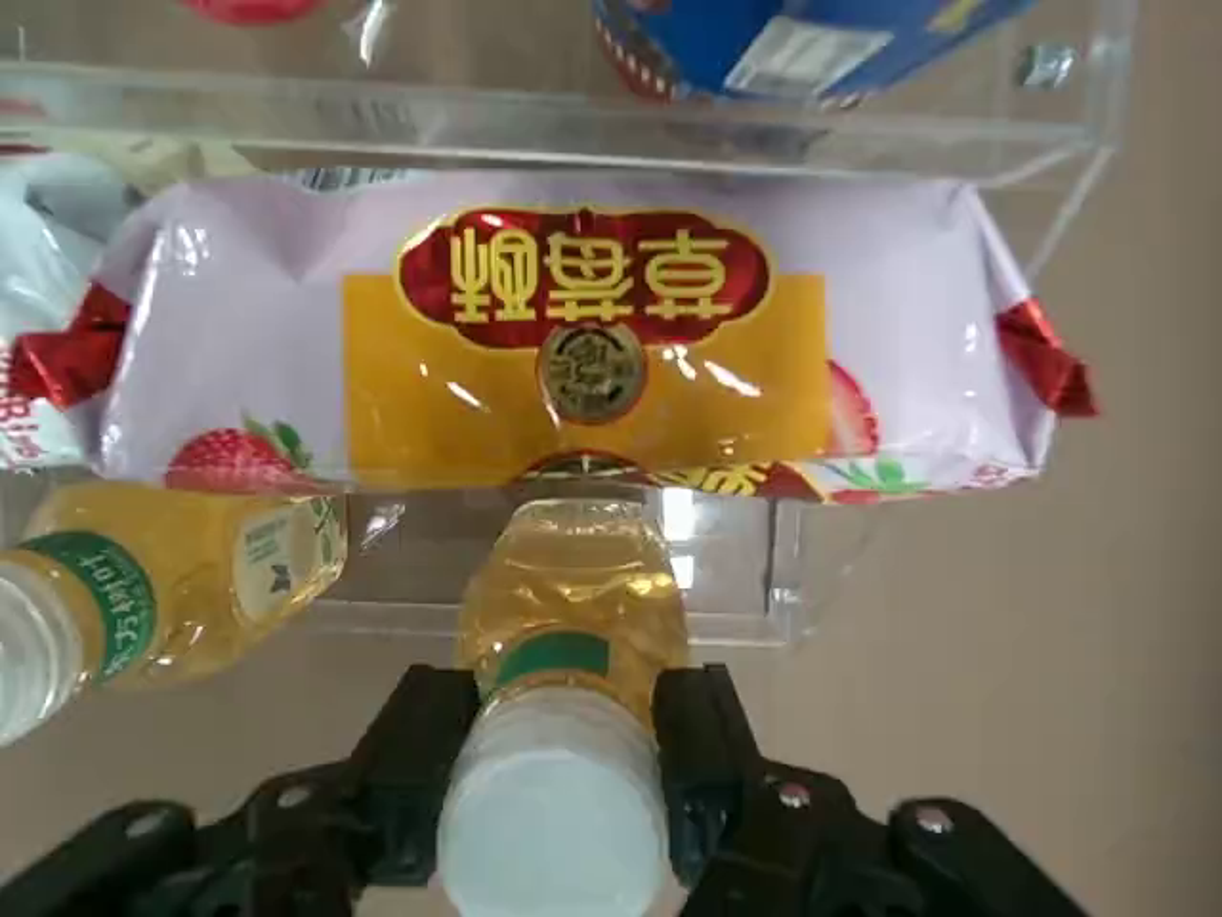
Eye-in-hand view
**Question:** Does the pale purple snack packet at <575, 335> have a width larger than 3 cm?
**Answer:** Yes.

**Question:** Can you estimate how long the pale purple snack packet at <575, 335> is?
**Answer:** About 16.1 cm.

**Question:** depth of the pale purple snack packet at <575, 335>
**Answer:** About 12.4 cm.

